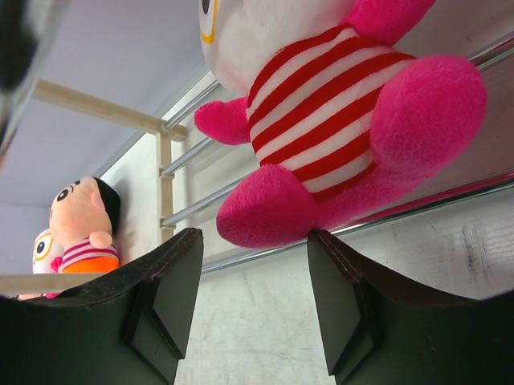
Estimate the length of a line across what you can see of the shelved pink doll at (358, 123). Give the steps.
Real size ≈ 13.4 cm
Edge pixels: (196, 123), (481, 123)
Size in the image = 481 − 196 = 285 px
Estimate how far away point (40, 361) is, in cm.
4.8
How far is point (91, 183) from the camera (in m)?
0.455
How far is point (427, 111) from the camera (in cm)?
9.8
